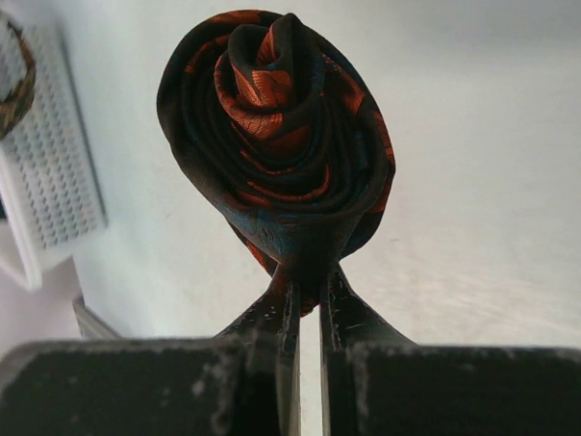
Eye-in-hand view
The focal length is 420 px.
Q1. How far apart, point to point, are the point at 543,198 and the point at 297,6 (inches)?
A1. ~7.0in

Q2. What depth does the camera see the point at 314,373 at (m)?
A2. ~0.347m

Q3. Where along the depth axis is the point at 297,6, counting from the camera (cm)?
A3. ~25.2cm

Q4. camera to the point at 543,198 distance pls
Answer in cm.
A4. ~18.5cm

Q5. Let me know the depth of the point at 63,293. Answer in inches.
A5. ~33.1in

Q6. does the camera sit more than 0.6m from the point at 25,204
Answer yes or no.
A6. no

